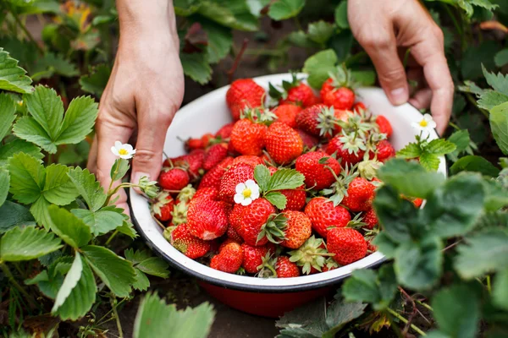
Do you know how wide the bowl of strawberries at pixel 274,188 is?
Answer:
28.7 cm
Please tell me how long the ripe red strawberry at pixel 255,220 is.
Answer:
4.5 cm
